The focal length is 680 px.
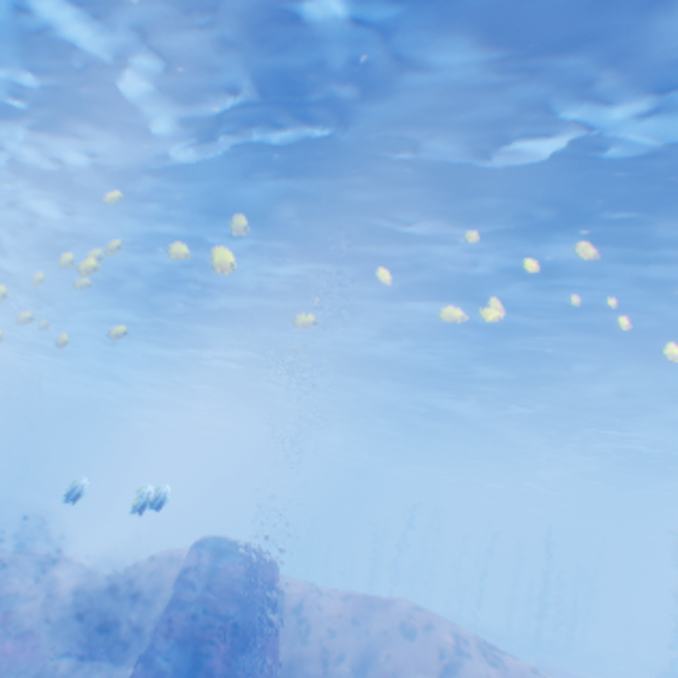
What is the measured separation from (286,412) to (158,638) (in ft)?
129

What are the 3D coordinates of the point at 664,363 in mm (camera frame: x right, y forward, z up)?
(11122, 26516, -1097)

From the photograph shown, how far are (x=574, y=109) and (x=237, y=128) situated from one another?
6.67 metres

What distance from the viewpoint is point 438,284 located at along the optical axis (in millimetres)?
22535

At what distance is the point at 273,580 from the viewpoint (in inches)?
505

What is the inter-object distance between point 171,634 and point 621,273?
1510 cm

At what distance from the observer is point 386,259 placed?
21218 millimetres

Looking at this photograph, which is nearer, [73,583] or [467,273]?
[73,583]

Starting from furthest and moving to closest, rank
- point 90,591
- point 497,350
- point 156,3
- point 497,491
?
point 497,491 → point 497,350 → point 90,591 → point 156,3

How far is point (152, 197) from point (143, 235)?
9.91ft

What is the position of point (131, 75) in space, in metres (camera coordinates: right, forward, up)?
(-4.35, 14.21, 5.34)

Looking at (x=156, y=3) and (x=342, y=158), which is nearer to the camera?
(x=156, y=3)

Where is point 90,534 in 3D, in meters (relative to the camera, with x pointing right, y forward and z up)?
(-24.07, 61.34, -18.91)

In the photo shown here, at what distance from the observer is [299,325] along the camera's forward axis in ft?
54.8

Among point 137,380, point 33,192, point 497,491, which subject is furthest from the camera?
point 497,491

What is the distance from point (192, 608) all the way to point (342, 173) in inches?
412

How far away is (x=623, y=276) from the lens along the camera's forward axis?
20.2 m

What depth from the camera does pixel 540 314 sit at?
23.7 m

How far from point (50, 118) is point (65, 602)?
467 inches

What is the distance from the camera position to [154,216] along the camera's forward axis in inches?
810

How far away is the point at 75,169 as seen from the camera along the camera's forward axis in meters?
18.4

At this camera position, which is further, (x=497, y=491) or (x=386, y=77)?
(x=497, y=491)

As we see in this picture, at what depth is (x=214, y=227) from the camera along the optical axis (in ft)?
67.9
